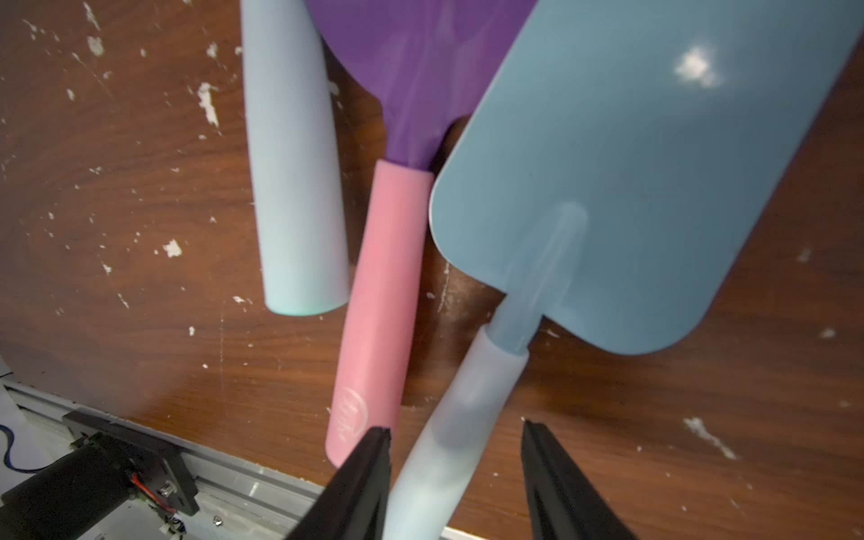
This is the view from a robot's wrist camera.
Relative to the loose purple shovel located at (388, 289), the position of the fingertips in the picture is lower.
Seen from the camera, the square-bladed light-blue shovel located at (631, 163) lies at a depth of 7.5 centimeters.
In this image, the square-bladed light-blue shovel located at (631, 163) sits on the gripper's right.
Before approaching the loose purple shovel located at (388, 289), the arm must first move 2.3 centimeters to the left and 3.9 centimeters up.
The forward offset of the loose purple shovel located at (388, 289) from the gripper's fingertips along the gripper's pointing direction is 2.3 centimeters.
